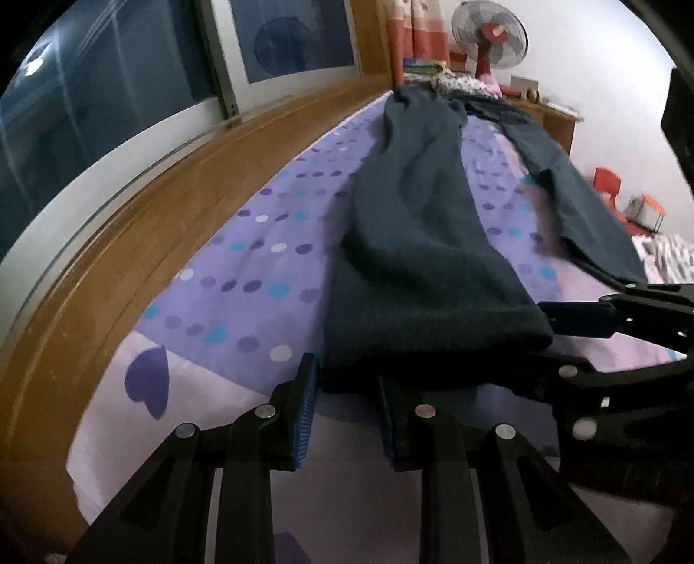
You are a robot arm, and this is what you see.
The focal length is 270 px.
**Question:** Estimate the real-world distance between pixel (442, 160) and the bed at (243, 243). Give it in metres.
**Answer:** I'd say 0.232 m.

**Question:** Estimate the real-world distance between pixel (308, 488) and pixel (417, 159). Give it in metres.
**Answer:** I'd say 0.309 m.

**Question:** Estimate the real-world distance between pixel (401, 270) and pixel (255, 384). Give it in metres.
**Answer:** I'd say 0.098 m.

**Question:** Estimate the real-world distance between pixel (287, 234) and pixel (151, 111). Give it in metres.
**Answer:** I'd say 0.278 m.

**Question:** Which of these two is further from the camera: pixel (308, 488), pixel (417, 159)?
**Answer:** Pixel (417, 159), it's more distant.

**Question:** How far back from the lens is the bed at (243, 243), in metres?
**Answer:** Somewhere near 0.206 m.

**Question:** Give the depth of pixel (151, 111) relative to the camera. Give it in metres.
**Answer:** Its depth is about 0.219 m.

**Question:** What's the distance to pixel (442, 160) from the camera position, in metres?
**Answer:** That's 0.262 m.

